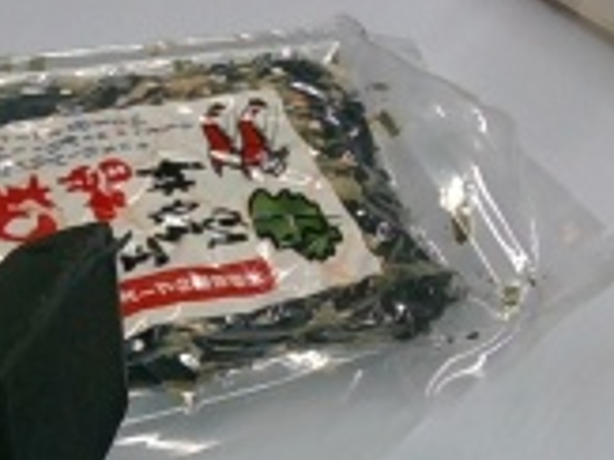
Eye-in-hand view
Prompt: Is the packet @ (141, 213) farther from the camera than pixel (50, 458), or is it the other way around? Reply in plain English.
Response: I'd go with the packet @ (141, 213).

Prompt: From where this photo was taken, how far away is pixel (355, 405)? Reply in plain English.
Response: 24.6 centimeters from the camera.

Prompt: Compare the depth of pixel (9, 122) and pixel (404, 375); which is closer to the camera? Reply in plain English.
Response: Pixel (404, 375) is closest.

